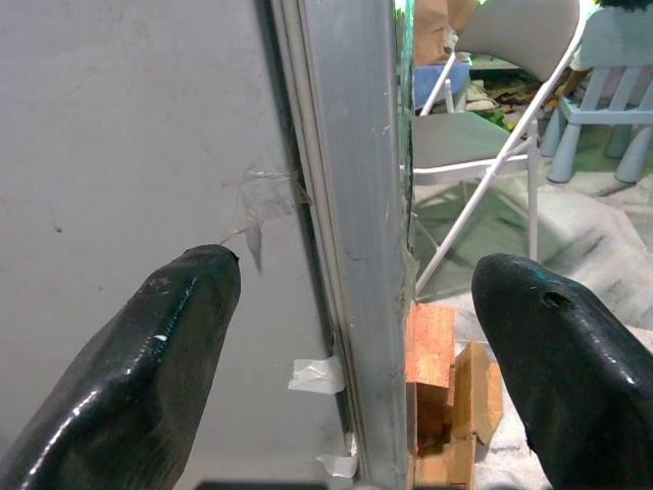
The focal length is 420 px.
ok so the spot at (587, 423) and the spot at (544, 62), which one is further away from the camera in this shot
spot at (544, 62)
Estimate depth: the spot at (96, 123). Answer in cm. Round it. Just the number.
17
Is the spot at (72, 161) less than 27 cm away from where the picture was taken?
Yes
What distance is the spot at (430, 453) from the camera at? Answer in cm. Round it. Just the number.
79
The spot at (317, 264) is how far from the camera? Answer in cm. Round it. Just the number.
20
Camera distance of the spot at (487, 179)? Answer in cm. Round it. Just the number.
95
